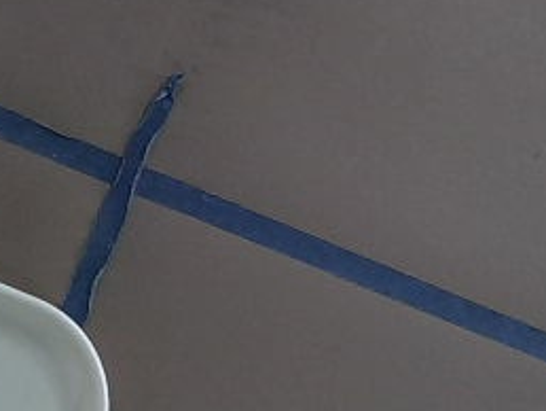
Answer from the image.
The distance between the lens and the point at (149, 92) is 33cm.
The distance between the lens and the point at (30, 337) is 30cm.
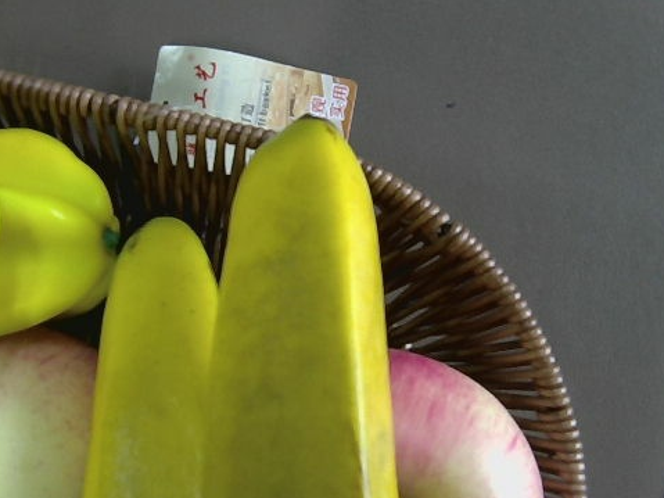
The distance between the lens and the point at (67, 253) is 18cm.
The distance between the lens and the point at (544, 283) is 23cm.
